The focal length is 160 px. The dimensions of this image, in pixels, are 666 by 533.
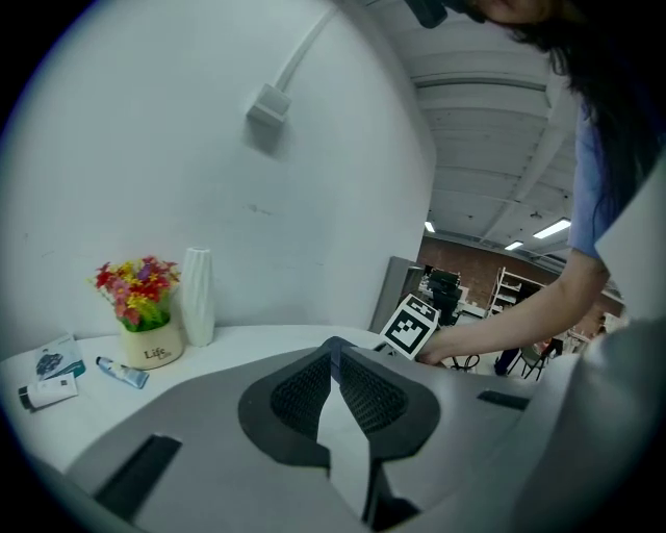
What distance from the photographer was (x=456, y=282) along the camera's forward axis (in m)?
2.587

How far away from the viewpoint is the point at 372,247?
0.851 meters

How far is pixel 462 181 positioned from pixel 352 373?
3.104m

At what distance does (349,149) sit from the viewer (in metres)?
0.520

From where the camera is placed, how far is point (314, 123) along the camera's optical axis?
1.264ft

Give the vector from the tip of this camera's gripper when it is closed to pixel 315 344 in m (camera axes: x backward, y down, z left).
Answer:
(-0.296, 0.152, 0.061)

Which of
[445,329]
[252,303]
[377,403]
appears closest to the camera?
[377,403]

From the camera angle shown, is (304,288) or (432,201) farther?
(432,201)

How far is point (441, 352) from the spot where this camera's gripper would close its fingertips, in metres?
0.207

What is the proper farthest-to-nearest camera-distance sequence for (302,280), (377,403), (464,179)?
(464,179), (302,280), (377,403)

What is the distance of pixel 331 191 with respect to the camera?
0.524m

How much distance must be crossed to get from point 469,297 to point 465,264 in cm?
104.4

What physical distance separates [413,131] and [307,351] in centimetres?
152.4

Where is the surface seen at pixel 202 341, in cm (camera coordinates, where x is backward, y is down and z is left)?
(-26.2, 15.7, 28.7)

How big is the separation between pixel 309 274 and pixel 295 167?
0.353 m

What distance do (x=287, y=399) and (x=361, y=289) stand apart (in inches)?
33.76

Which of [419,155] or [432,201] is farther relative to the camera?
[432,201]

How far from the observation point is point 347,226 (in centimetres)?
64.2

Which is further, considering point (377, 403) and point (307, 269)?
point (307, 269)

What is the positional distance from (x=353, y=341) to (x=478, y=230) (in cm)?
520.0

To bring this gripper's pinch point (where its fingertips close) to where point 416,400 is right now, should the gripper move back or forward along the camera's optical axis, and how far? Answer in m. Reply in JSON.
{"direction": "back", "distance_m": 0.062}

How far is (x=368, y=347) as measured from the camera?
0.440 meters

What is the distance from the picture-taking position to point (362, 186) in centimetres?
64.5

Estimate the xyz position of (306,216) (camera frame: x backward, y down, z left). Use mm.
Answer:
(-479, -170, 91)

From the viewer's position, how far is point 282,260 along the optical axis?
462 mm

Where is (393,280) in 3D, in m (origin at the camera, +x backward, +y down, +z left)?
(-1.082, 0.079, -0.420)

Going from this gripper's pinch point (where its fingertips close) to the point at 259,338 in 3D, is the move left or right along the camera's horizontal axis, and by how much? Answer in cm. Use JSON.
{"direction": "left", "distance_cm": 20.2}
